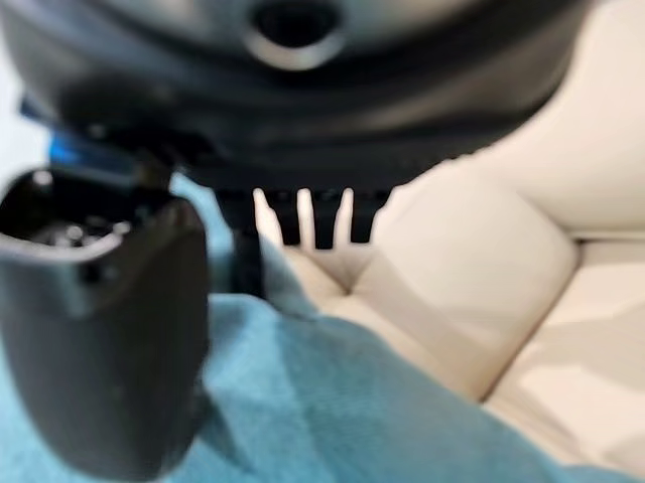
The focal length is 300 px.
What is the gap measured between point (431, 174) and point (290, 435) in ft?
1.03

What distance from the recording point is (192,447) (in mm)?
81

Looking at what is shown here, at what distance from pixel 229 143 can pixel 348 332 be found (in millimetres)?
78

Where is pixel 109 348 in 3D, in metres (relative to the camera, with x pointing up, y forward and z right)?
(-0.019, 0.061, -0.043)

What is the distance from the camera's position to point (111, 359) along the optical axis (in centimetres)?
6.2

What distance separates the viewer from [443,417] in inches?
3.89

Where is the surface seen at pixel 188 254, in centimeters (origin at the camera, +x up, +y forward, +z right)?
(0.0, 7.2, -3.1)

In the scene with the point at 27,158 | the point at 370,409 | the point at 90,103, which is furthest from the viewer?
the point at 27,158

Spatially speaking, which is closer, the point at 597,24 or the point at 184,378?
the point at 184,378

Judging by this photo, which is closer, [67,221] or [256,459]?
[67,221]

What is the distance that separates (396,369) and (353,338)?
18mm

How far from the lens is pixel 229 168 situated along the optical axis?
0.07 m

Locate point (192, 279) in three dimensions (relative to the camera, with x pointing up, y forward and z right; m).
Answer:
(-0.007, 0.075, -0.032)

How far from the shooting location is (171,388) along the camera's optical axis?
7.6 centimetres

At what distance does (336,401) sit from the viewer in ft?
0.31

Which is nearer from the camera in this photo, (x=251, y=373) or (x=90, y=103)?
(x=90, y=103)

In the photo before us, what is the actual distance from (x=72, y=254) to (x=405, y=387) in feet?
0.32

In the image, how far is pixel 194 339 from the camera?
0.08 m

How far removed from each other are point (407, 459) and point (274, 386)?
44 millimetres

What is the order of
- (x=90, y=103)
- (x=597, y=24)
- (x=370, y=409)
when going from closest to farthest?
(x=90, y=103), (x=370, y=409), (x=597, y=24)

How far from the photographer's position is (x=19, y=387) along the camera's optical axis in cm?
6.3

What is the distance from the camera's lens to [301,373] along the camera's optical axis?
0.10 m

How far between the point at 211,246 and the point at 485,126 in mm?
91
